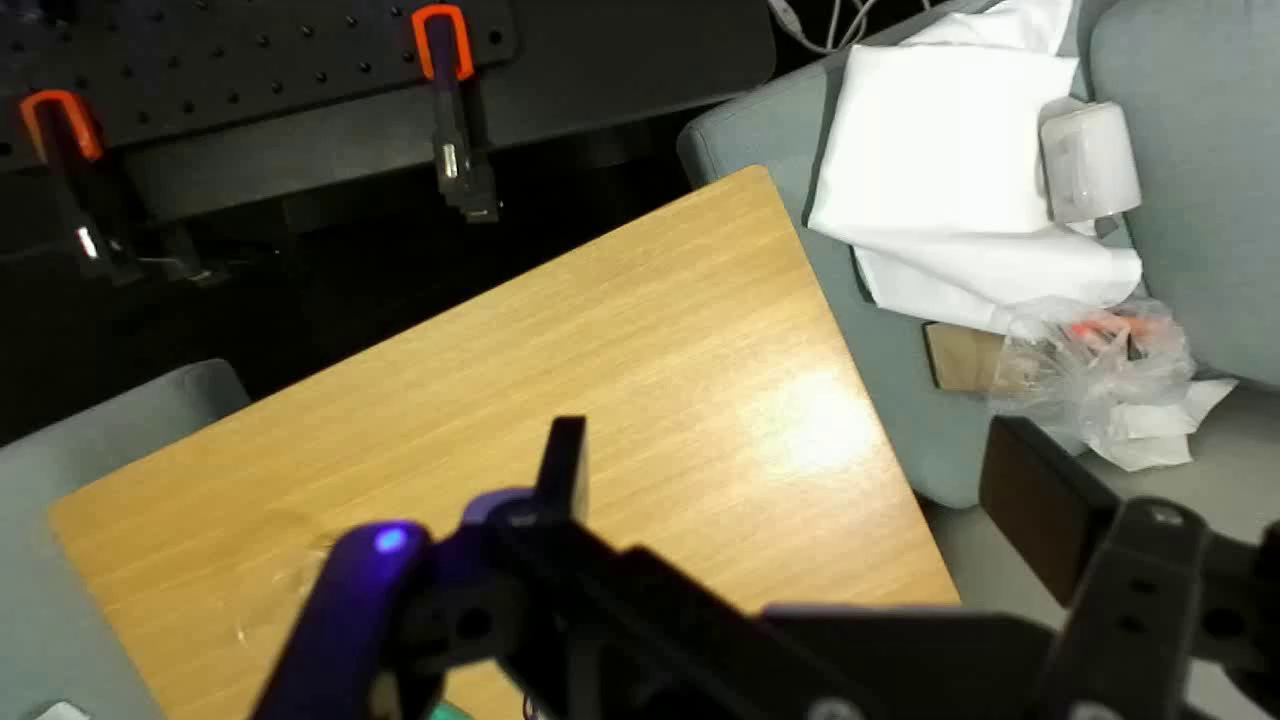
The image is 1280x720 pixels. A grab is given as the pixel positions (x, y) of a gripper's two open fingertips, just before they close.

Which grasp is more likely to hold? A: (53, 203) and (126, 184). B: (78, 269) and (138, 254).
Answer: A

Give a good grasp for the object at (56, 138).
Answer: [[48, 202], [124, 173]]

